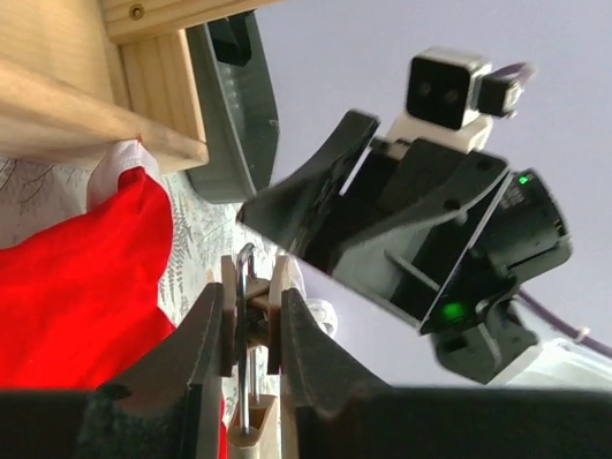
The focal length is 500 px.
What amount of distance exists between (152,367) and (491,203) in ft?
0.75

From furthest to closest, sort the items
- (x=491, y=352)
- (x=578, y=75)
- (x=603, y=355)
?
(x=578, y=75) > (x=603, y=355) > (x=491, y=352)

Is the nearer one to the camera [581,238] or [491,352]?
[491,352]

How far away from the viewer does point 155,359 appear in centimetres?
8.6

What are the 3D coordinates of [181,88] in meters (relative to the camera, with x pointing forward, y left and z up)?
(0.348, 0.090, 0.101)

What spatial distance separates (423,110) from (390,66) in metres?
0.57

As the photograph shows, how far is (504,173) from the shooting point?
269 mm

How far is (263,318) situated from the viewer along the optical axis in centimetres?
13.4

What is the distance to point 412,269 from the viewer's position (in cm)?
25.5

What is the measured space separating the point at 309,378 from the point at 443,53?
10.98 inches

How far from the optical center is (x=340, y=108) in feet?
2.84

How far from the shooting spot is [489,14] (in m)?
0.83

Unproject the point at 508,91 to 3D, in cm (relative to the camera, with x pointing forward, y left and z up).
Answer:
(29.6, -11.6, 8.0)

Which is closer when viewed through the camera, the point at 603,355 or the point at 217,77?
the point at 217,77

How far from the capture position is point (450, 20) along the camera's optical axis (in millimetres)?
834

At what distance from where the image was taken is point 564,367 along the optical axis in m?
0.41

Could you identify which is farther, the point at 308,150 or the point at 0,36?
the point at 308,150

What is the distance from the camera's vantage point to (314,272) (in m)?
0.90

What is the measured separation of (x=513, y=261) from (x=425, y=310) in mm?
124

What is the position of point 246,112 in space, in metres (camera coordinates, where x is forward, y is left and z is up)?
(0.745, 0.092, 0.177)

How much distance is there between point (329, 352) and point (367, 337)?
83.3 centimetres

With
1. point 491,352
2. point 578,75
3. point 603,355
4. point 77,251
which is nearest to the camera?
point 77,251

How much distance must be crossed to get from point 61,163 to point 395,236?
178 mm
